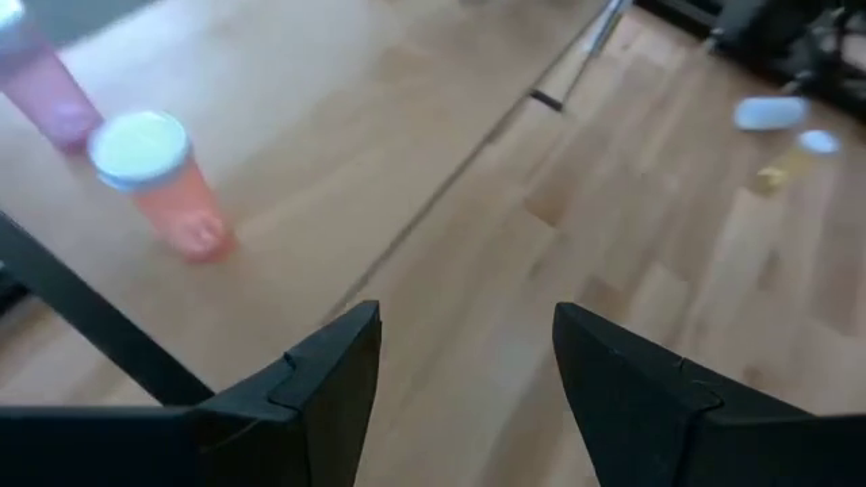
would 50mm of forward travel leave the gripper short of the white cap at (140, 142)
no
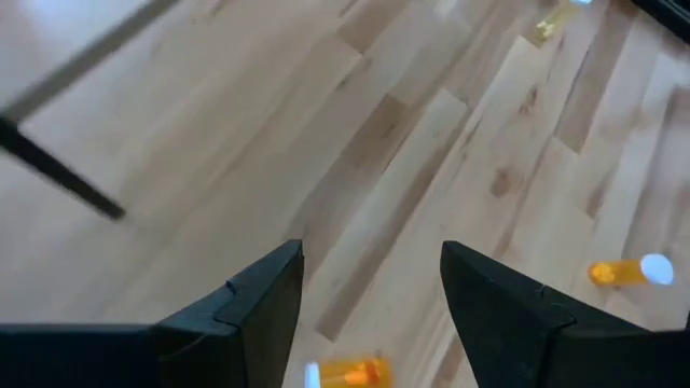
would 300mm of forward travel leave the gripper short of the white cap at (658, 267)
no
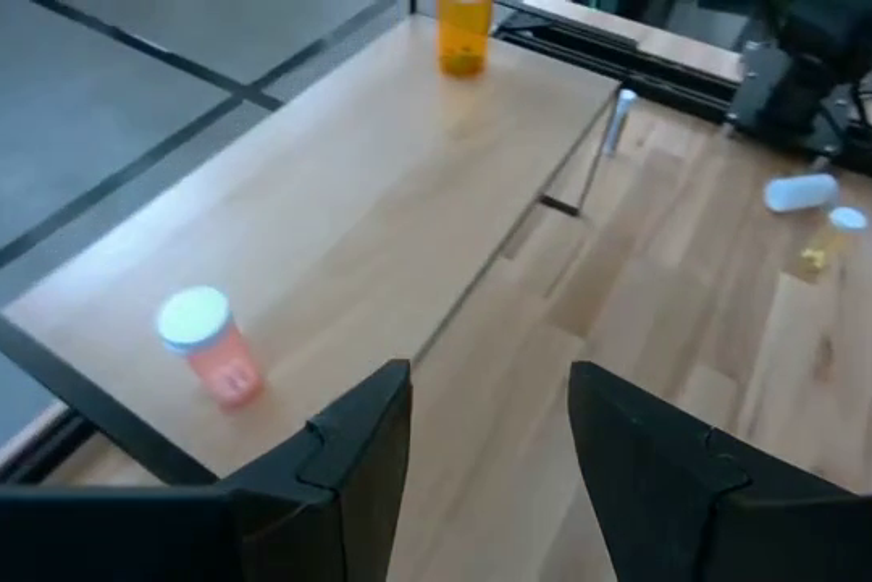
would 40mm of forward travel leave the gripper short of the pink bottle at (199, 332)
yes
